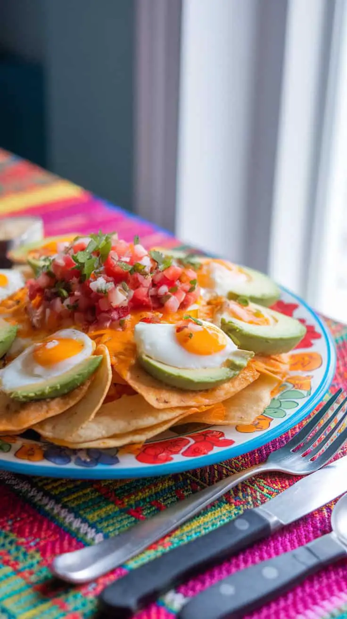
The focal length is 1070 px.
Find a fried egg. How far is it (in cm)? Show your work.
Location: (184, 344)
Edge pixels: (135, 338), (237, 349)
Apparent size = √((237 - 135)² + (349 - 338)²) = 103 px
True size ≈ 5.8 cm
Distance from the camera = focal length · true size / apparent size = 1070 · 5.8 / 103 = 60.3 cm
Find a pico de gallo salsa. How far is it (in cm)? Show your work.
Location: (107, 283)
Edge pixels: (28, 289), (196, 277)
Apparent size = √((196 - 28)² + (289 - 277)²) = 168 px
True size ≈ 10.5 cm
Distance from the camera = focal length · true size / apparent size = 1070 · 10.5 / 168 = 66.9 cm
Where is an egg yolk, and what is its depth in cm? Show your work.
Location: (200, 338)
Edge pixels: (176, 334), (225, 343)
Apparent size = √((225 - 176)² + (343 - 334)²) = 50 px
True size ≈ 2.9 cm
Distance from the camera = focal length · true size / apparent size = 1070 · 2.9 / 50 = 62.1 cm
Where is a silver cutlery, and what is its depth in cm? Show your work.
Location: (199, 501)
Edge pixels: (61, 577), (345, 414)
Apparent size = √((345 - 61)² + (577 - 414)²) = 327 px
True size ≈ 17.0 cm
Distance from the camera = focal length · true size / apparent size = 1070 · 17.0 / 327 = 55.6 cm
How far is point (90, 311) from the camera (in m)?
0.651
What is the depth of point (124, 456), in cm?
57.3
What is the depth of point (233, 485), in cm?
58.1
